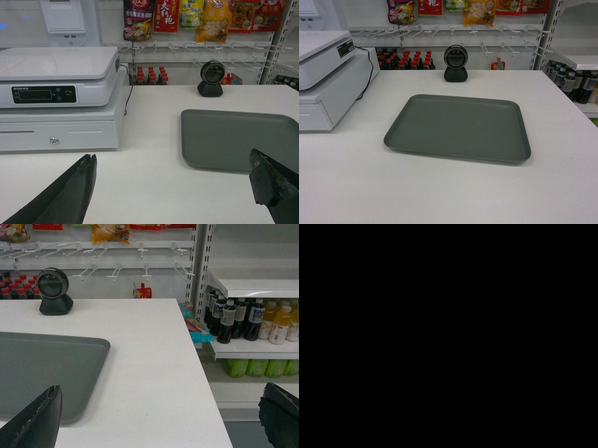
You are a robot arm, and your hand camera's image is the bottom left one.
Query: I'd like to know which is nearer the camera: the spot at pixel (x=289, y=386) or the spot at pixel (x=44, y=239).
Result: The spot at pixel (x=44, y=239) is nearer.
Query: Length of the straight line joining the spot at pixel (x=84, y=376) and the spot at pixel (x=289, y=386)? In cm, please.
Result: It's about 122.6cm.
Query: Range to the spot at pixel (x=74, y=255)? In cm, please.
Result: Looks like 118.7cm.
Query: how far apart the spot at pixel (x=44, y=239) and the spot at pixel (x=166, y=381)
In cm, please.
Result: I get 99.9cm.
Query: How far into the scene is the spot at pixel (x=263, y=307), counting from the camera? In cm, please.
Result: Roughly 113.3cm.
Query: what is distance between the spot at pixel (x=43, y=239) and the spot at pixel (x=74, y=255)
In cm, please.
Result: Around 16.1cm.
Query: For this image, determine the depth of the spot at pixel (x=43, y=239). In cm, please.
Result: 113.8cm or so.
